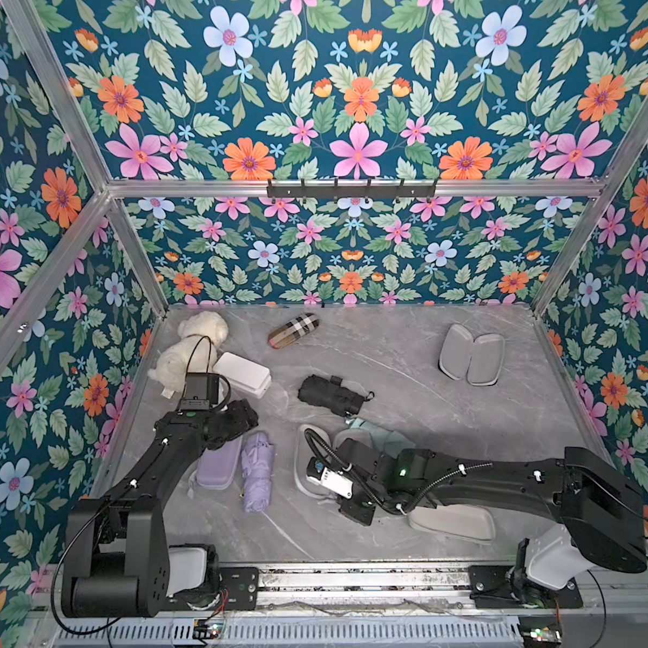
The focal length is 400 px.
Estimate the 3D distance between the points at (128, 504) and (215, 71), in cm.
77.8
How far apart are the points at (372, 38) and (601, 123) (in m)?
0.529
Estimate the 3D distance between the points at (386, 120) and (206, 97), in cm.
37.5
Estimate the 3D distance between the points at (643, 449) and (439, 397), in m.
0.445
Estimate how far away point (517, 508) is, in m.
0.494
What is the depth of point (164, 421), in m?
0.633
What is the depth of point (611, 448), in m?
0.973
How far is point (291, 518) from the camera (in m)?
0.835
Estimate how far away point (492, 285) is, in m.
1.214
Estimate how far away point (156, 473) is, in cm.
50.4
